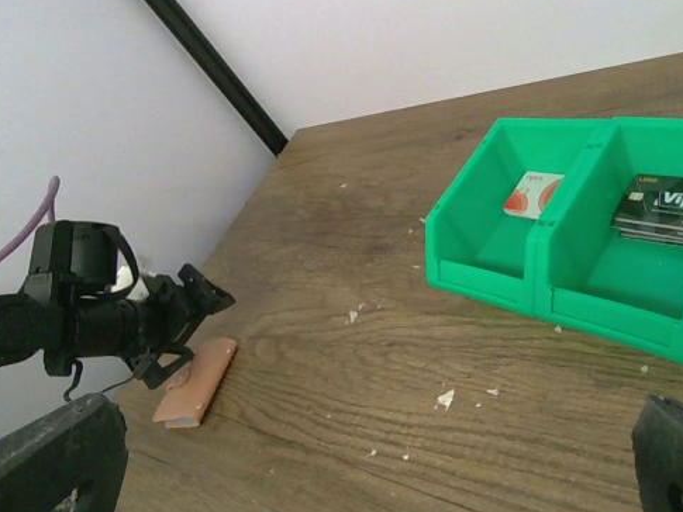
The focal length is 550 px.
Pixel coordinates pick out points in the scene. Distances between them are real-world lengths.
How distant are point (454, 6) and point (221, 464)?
59.7 centimetres

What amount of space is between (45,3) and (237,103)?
1.042 ft

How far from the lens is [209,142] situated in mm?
949

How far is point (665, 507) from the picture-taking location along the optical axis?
8.4cm

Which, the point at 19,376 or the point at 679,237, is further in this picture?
the point at 19,376

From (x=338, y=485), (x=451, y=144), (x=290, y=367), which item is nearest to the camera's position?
(x=338, y=485)

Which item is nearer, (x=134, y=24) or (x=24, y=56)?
(x=24, y=56)

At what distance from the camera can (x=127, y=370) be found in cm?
83.2

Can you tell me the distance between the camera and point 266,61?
906 mm

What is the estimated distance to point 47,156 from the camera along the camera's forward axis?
0.76m

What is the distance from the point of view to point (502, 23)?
2.162 ft

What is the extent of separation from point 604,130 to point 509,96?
0.907ft

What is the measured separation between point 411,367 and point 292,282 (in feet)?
0.80

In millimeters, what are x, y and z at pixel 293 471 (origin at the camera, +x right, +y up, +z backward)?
(-43, -198, -516)

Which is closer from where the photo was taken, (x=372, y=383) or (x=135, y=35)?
(x=372, y=383)

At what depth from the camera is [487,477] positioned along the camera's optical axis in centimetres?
41.0

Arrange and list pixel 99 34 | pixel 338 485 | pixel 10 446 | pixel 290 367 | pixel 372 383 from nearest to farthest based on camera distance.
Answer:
pixel 10 446 → pixel 338 485 → pixel 372 383 → pixel 290 367 → pixel 99 34

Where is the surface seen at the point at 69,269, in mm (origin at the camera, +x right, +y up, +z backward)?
(-246, -12, -510)

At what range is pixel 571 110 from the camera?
0.62 m

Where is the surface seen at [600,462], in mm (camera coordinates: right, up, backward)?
(178, -142, -372)

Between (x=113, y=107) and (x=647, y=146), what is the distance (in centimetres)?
71.9

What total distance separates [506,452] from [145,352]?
37.2 centimetres

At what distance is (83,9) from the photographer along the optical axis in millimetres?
784
